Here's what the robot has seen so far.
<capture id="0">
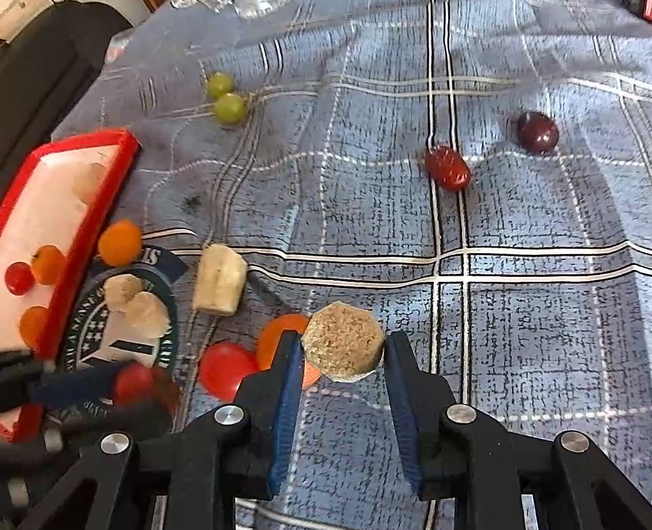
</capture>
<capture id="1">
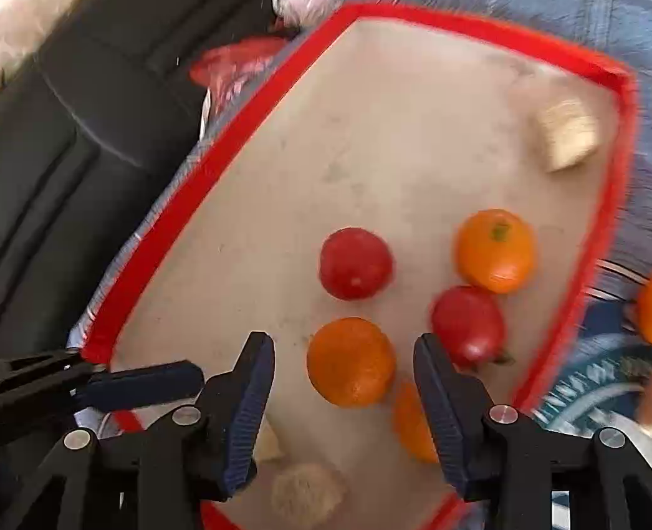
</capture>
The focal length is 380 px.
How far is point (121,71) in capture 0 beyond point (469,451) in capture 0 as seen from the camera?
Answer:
approx. 38.2 cm
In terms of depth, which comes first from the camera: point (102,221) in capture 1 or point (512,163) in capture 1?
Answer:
point (512,163) in capture 1
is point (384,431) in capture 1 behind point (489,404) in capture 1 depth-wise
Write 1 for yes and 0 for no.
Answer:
1
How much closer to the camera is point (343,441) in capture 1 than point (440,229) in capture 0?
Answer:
5.2 cm
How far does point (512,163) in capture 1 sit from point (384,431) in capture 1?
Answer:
approx. 14.3 cm
